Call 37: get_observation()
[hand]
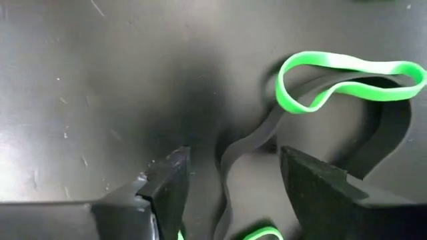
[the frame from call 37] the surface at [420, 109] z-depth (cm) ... 11.5
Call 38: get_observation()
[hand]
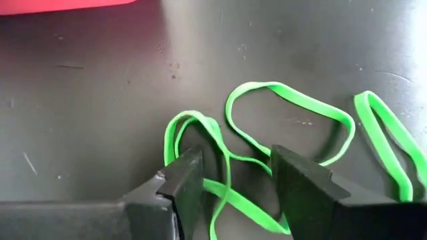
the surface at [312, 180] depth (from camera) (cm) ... 6.8
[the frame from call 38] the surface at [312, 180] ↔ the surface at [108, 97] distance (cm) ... 9.4
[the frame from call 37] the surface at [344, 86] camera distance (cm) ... 10.2
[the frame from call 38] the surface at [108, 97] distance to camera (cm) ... 10.4
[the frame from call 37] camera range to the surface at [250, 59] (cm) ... 10.3
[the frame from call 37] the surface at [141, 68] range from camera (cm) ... 10.0
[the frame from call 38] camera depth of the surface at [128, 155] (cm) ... 10.4
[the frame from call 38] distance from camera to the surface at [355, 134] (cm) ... 12.3
